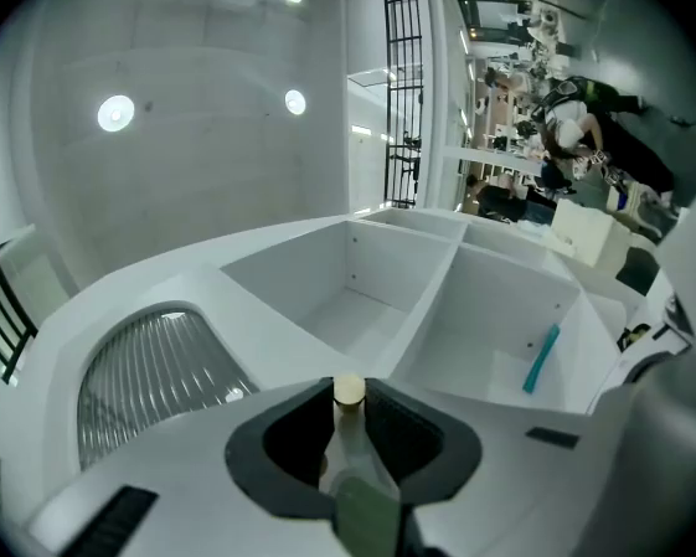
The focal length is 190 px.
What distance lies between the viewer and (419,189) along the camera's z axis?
420.6cm

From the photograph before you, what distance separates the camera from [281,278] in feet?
1.39

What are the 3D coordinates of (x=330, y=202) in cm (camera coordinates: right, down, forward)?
(-49.5, -217.4, 516.7)

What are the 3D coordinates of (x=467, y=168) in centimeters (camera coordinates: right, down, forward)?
(320.2, -301.2, 417.9)

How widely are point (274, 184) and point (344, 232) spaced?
502.4 centimetres

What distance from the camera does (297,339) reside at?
0.15 meters

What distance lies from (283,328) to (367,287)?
0.49 m

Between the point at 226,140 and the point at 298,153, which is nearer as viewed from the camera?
the point at 226,140

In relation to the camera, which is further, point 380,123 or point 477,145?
point 380,123

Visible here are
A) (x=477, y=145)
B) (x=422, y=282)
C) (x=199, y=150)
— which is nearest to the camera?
(x=422, y=282)

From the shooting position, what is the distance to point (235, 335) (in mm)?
146

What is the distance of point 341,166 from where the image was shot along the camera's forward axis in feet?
15.09

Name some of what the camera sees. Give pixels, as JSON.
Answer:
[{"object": "arched ribbed glass pane", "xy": [149, 370]}]

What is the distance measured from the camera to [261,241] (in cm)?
119.3

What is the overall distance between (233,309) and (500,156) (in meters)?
4.75

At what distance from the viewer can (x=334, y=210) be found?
206.33 inches

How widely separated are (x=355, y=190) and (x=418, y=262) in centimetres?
547.9

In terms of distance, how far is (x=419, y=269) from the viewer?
0.48m
